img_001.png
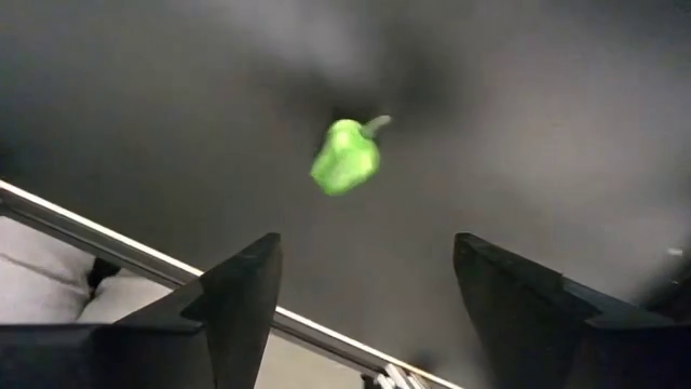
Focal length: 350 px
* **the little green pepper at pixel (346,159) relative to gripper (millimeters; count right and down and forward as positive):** -10, -13, 64
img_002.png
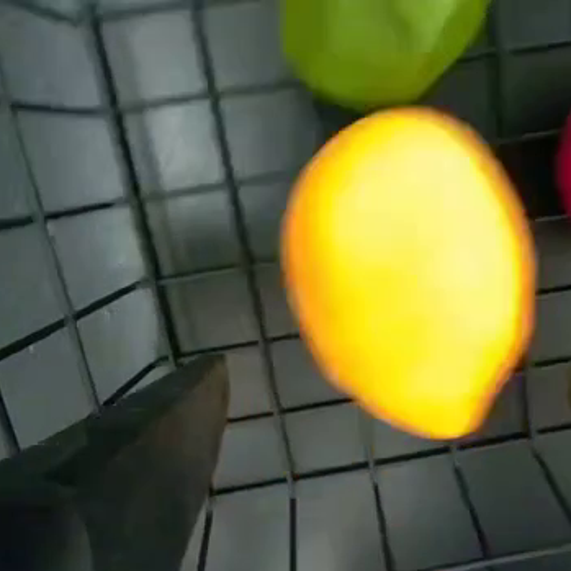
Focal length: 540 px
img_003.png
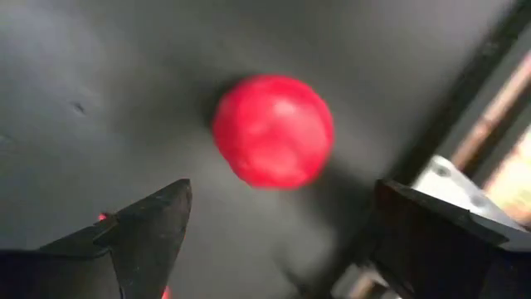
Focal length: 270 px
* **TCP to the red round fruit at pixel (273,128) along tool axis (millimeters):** 44
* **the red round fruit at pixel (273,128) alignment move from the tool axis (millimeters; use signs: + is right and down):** -6, -15
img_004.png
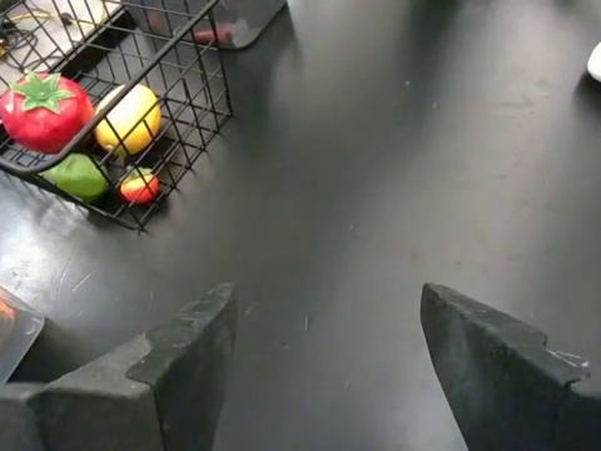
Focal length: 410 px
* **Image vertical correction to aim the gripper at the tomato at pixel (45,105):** up
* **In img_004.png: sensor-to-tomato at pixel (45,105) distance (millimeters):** 330
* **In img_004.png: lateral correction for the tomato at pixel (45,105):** left
